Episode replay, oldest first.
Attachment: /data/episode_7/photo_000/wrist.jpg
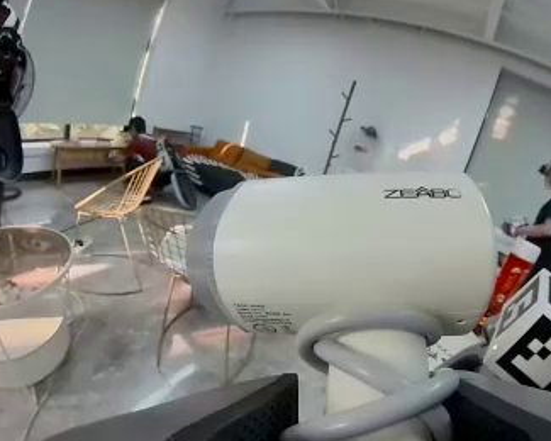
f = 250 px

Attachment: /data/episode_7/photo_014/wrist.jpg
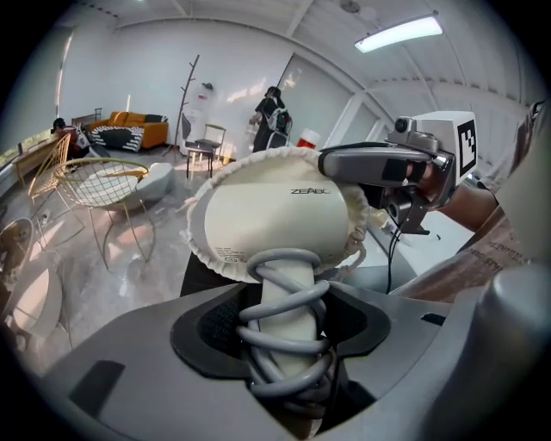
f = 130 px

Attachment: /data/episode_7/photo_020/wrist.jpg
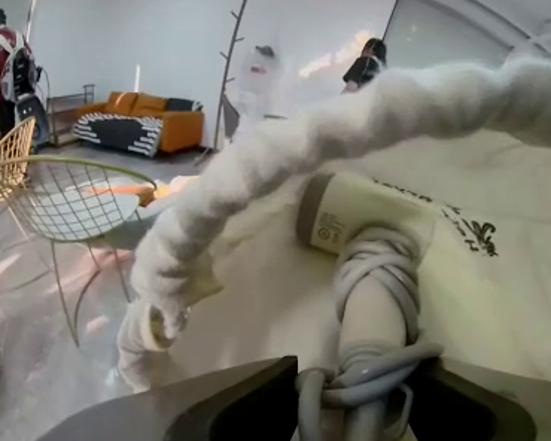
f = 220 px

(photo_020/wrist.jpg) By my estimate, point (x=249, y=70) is 2.35 m from the camera.
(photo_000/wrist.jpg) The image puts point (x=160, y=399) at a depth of 0.92 m.
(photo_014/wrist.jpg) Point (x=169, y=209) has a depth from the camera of 1.06 m.
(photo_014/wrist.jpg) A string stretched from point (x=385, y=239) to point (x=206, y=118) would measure 3.10 m.
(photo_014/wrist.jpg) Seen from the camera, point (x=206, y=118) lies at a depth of 1.89 m.
